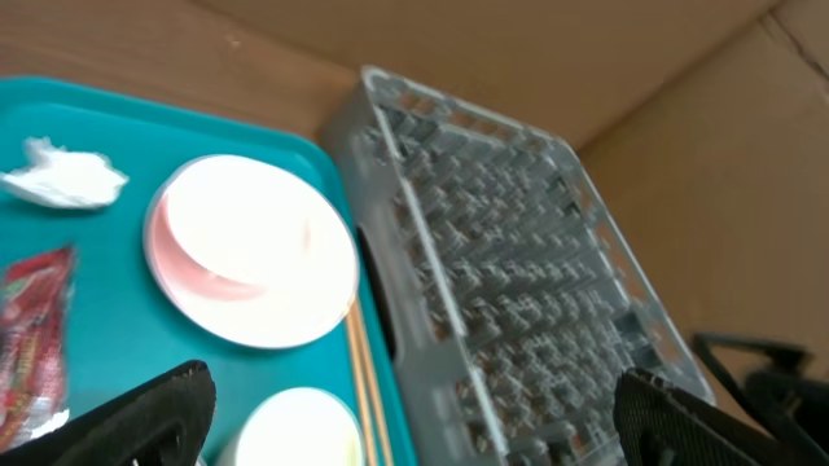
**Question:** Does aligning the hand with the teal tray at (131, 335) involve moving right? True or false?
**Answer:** False

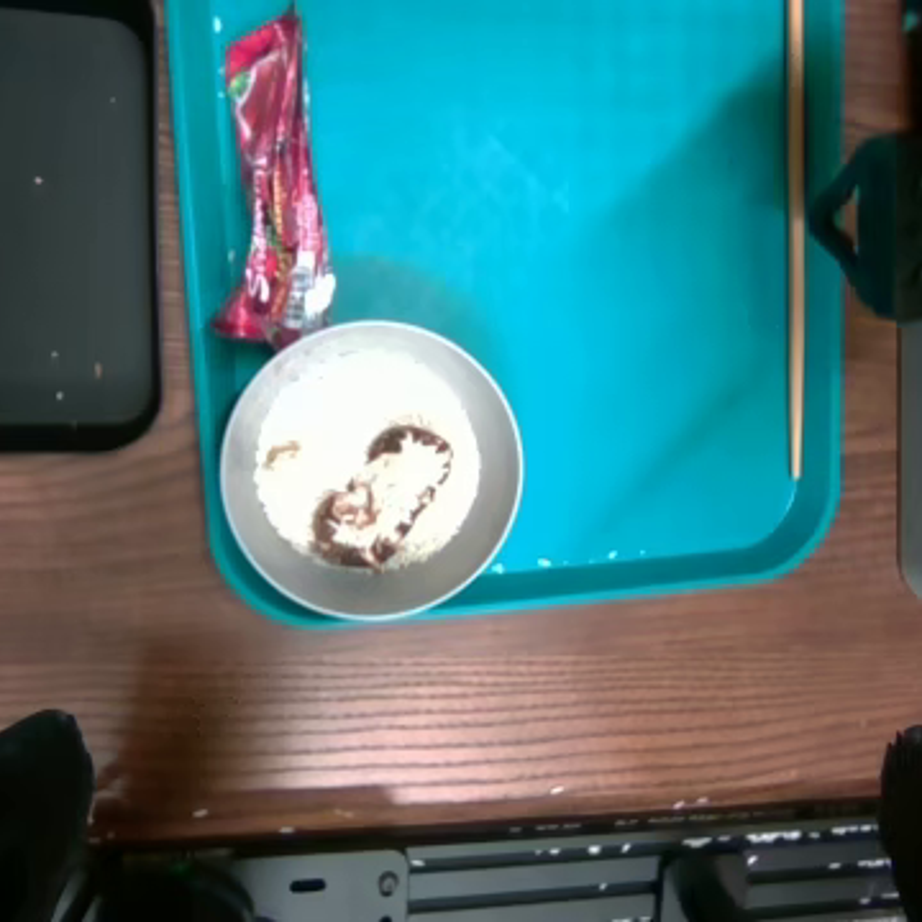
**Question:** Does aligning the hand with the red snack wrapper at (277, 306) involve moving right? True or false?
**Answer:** False

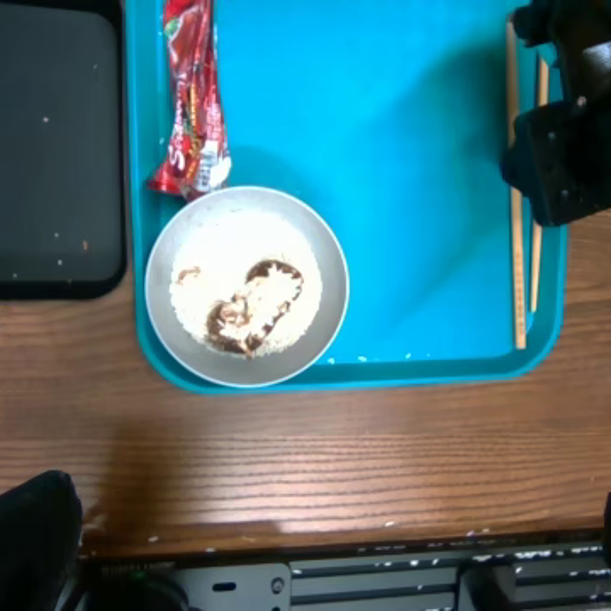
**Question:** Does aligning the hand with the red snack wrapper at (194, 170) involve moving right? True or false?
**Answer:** False

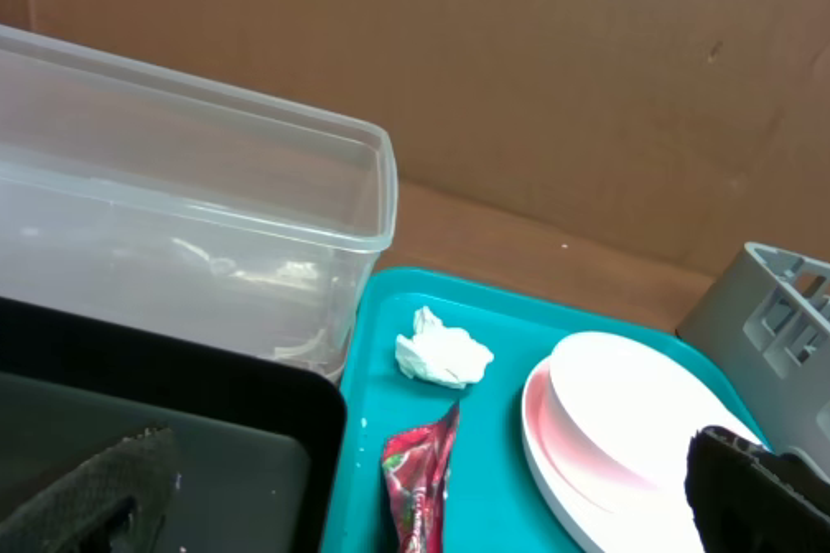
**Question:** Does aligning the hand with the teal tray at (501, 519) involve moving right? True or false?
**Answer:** True

